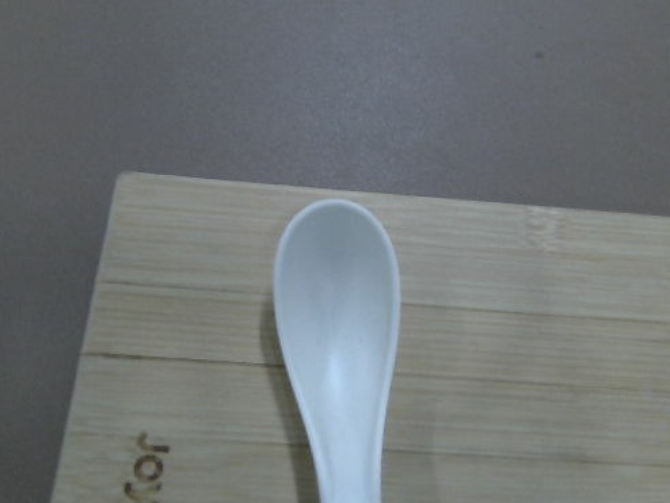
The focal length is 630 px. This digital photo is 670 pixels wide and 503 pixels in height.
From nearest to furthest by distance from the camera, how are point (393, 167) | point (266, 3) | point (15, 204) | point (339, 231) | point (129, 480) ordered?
point (129, 480) → point (339, 231) → point (15, 204) → point (393, 167) → point (266, 3)

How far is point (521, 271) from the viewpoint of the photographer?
0.677 feet

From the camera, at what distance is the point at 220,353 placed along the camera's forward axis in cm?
18.0

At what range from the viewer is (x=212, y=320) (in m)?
0.185

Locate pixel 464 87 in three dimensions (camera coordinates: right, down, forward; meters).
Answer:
(0.053, -0.067, 0.261)

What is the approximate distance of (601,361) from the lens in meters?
0.195

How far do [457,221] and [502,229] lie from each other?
1.5cm

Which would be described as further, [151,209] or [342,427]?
[151,209]

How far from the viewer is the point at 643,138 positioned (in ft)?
0.854

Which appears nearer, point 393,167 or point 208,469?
point 208,469

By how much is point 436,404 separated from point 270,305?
5.7cm

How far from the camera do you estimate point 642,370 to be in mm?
195

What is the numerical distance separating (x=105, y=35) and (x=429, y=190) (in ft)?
0.465

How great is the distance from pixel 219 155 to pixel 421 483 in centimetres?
13.4

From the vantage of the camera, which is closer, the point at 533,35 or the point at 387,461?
the point at 387,461

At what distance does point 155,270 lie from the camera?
190mm

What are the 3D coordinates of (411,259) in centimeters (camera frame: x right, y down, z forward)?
(2.5, 0.3, 20.3)

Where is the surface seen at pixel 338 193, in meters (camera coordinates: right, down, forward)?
(0.001, -0.020, 0.213)

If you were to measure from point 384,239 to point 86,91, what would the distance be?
13.3 cm

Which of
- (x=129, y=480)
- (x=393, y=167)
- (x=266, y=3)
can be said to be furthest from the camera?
(x=266, y=3)

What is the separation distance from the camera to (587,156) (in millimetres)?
252

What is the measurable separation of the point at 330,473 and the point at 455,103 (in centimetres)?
16.1

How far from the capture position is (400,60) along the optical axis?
26.4cm
